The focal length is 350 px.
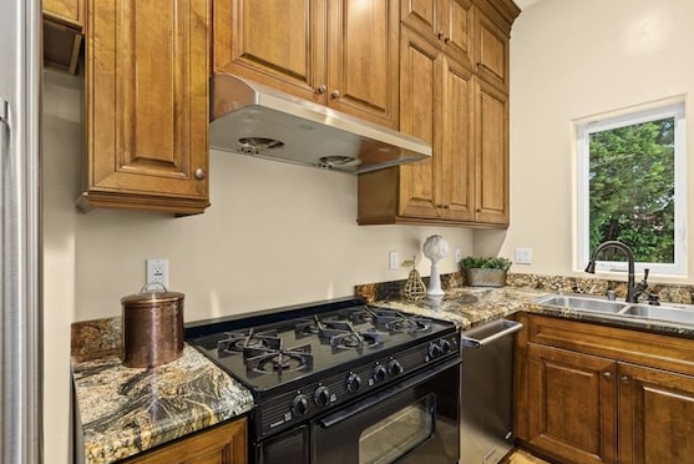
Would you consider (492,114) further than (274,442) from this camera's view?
Yes

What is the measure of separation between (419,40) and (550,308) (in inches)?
64.8

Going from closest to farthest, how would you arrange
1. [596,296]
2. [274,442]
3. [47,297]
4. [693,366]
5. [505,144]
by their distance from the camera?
[274,442], [47,297], [693,366], [596,296], [505,144]

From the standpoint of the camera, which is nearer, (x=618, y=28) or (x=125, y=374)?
(x=125, y=374)

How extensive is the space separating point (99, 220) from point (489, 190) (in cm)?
222

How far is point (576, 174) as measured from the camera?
2.42 m

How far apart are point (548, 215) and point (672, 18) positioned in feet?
4.35

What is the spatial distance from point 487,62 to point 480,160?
711 mm

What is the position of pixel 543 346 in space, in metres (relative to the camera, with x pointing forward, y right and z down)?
(1.93, 1.13, 0.65)

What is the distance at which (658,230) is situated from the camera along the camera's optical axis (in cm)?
210

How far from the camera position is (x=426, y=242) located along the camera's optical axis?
7.17ft

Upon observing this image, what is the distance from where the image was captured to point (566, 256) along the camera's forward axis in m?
2.40

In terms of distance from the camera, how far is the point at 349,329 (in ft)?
4.72

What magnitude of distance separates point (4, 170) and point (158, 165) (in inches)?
25.2

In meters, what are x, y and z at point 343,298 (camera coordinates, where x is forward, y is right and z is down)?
(1.93, -0.01, 0.37)

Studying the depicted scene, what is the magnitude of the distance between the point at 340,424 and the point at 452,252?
1.92 meters

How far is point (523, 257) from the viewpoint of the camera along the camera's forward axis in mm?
2621

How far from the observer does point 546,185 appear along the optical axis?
252 cm

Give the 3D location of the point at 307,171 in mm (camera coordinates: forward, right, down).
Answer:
(1809, -196, -305)

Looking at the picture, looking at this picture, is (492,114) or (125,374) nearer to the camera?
(125,374)

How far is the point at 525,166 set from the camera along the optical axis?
104 inches

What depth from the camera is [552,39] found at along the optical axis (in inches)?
99.3

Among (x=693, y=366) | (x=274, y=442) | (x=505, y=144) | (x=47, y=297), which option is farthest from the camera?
(x=505, y=144)
